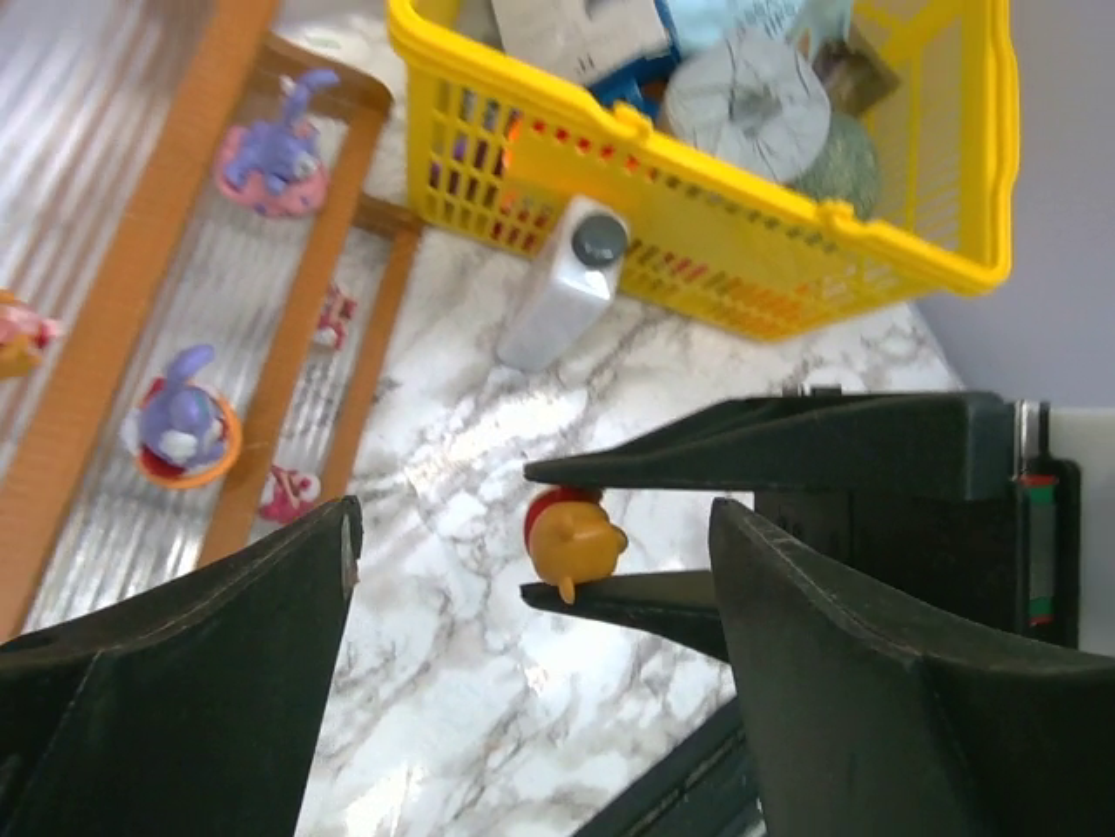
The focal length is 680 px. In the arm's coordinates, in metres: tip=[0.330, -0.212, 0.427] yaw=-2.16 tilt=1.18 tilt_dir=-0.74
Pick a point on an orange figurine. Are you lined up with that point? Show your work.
Orange figurine: at (575, 544)
Where the gripper would land if it went straight down: (375, 593)
Offset right in the image ≈ 0.020 m
Offset up in the image ≈ -0.003 m
Image right, in the arm's axes = (cos(yaw), sin(yaw)) = (cos(-2.16), sin(-2.16)) = (-0.556, -0.831)
Image up, in the arm's axes = (-sin(yaw), cos(yaw)) = (0.831, -0.556)
Move = offset right × image right + offset up × image up = 0.020 × (-0.556, -0.831) + (-0.003) × (0.831, -0.556) = (-0.014, -0.015) m
Goal = tip + move = (0.330, -0.212) + (-0.014, -0.015) = (0.316, -0.227) m
Distance to move = √((-0.014)² + (-0.015)²) = 0.021 m
Lined up (within 0.02 m)? 0.021 ≥ 0.02, so no
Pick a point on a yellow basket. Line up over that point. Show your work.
Yellow basket: at (734, 251)
Where the gripper would land if it went straight down: (375, 593)
Offset right in the image ≈ 0.235 m
Offset up in the image ≈ 0.250 m
Image right, in the arm's axes = (cos(yaw), sin(yaw)) = (cos(-2.16), sin(-2.16)) = (-0.556, -0.831)
Image up, in the arm's axes = (-sin(yaw), cos(yaw)) = (0.831, -0.556)
Move = offset right × image right + offset up × image up = 0.235 × (-0.556, -0.831) + 0.250 × (0.831, -0.556) = (0.077, -0.334) m
Goal = tip + move = (0.330, -0.212) + (0.077, -0.334) = (0.407, -0.546) m
Distance to move = √(0.077² + (-0.334)²) = 0.343 m
Already lined up (within 0.02 m)? 0.343 ≥ 0.02, so no
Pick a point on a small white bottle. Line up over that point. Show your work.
Small white bottle: at (575, 271)
Where the gripper would land if it went straight down: (375, 593)
Offset right in the image ≈ 0.100 m
Offset up in the image ≈ 0.200 m
Image right, in the arm's axes = (cos(yaw), sin(yaw)) = (cos(-2.16), sin(-2.16)) = (-0.556, -0.831)
Image up, in the arm's axes = (-sin(yaw), cos(yaw)) = (0.831, -0.556)
Move = offset right × image right + offset up × image up = 0.100 × (-0.556, -0.831) + 0.200 × (0.831, -0.556) = (0.111, -0.194) m
Goal = tip + move = (0.330, -0.212) + (0.111, -0.194) = (0.441, -0.406) m
Distance to move = √(0.111² + (-0.194)²) = 0.224 m
Already lined up (within 0.02 m)? 0.224 ≥ 0.02, so no
